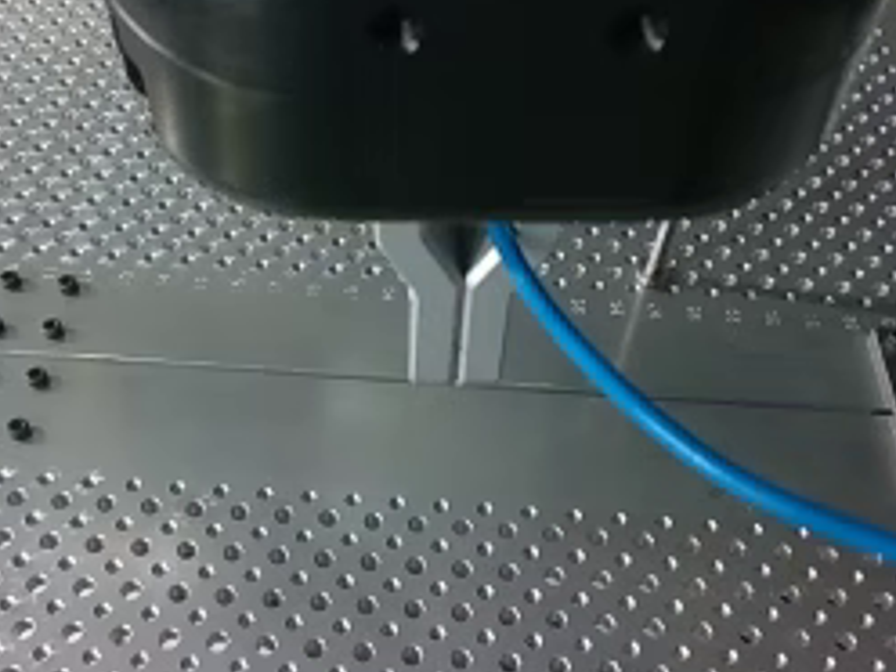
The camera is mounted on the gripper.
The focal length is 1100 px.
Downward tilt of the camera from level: 51°
